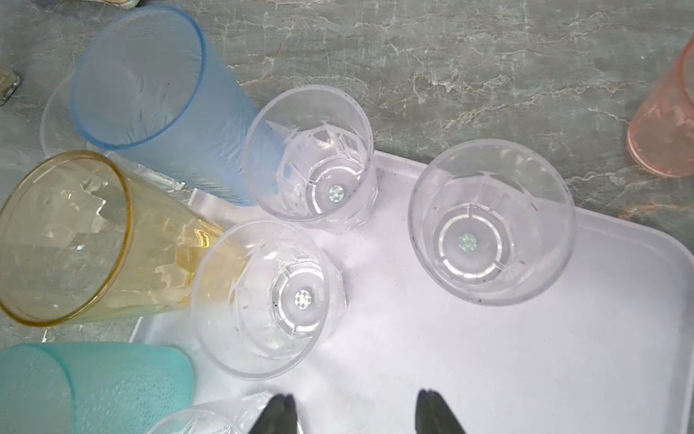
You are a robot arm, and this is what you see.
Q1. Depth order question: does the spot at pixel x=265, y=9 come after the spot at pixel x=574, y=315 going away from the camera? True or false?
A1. true

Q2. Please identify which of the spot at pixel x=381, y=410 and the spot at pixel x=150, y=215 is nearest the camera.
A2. spot at pixel x=150, y=215

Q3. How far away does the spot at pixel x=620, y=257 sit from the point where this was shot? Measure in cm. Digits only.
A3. 24.7

